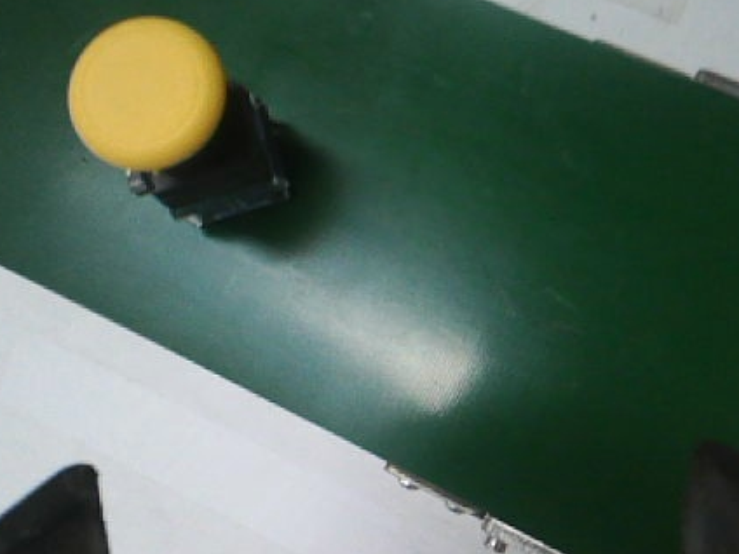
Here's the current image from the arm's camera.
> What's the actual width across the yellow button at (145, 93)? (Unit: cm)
3.8 cm
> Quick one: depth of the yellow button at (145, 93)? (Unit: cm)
20.4 cm
